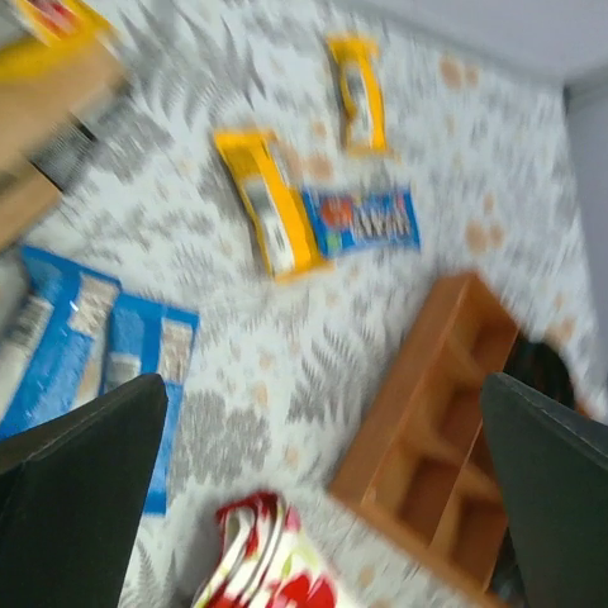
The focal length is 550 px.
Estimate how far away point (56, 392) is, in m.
0.334
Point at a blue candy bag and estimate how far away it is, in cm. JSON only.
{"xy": [362, 221], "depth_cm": 50.1}
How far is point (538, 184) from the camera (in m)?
0.735
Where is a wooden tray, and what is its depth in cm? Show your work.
Pixel: (414, 480)
Endpoints: (416, 557), (430, 291)
Span in pixels = sqrt((430 - 416)^2 + (557 - 291)^2) = 266 px
Actual span ≈ 25.2 cm
Depth = focal length * actual span / span in pixels = 550 * 25.2 / 266 = 52.1 cm
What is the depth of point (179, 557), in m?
0.383
